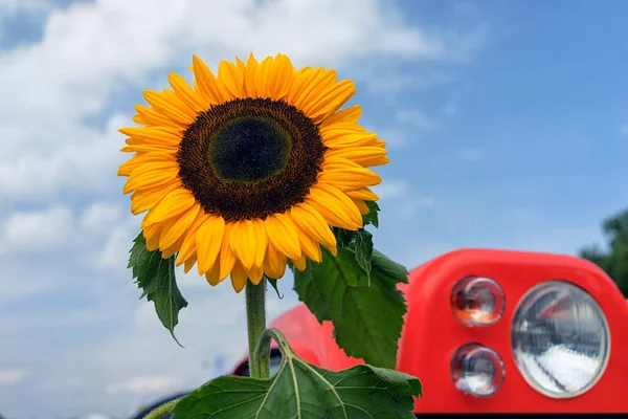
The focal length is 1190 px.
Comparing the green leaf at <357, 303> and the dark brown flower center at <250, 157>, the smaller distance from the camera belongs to the dark brown flower center.
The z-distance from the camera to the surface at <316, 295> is 36.4 inches.
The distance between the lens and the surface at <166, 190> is 29.9 inches.
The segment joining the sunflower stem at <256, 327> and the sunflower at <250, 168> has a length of 4.1 inches.
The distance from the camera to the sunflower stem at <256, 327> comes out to 30.3 inches.
